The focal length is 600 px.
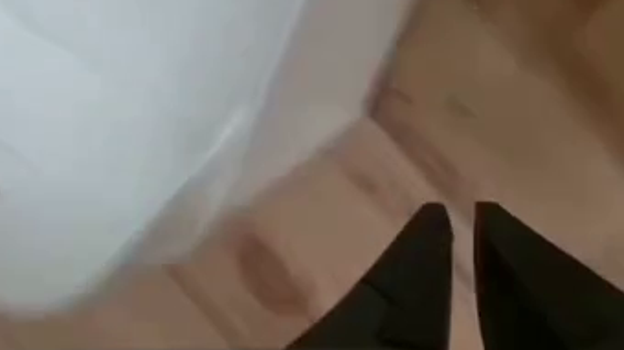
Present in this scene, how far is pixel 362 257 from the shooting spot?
19.2 cm

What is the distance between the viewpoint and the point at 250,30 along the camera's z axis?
19.4 centimetres

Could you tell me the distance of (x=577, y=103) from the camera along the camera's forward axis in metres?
0.155

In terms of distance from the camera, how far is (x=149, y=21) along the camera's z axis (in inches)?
8.23

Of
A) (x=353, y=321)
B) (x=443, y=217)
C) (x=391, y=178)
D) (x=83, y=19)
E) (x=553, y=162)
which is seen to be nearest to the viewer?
(x=353, y=321)

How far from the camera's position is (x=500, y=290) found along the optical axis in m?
0.081

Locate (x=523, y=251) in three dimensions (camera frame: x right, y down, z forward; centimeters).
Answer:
(2.9, 1.1, 8.0)

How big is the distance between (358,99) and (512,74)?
4.7 cm

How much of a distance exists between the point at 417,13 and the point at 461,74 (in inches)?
0.87

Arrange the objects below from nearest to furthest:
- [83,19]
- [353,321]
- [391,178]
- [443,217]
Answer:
[353,321] < [443,217] < [391,178] < [83,19]

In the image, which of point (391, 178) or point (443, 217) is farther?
point (391, 178)

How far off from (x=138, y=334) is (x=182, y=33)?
0.113 metres

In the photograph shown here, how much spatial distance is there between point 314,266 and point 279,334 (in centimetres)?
2.9

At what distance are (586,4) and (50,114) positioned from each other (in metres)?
0.190

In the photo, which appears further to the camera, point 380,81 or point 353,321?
point 380,81

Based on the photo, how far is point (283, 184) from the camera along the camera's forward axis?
0.653 feet

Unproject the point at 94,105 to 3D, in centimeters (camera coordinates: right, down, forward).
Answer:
(-7.6, -2.5, 22.5)

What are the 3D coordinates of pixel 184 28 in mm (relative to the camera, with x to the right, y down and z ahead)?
(-42, -49, 204)

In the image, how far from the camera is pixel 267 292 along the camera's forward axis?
210 mm

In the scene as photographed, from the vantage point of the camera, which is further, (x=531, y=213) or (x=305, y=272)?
(x=305, y=272)

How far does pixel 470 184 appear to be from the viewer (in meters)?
0.173

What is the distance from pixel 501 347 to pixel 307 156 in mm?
118

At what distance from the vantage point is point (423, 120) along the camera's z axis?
0.175m
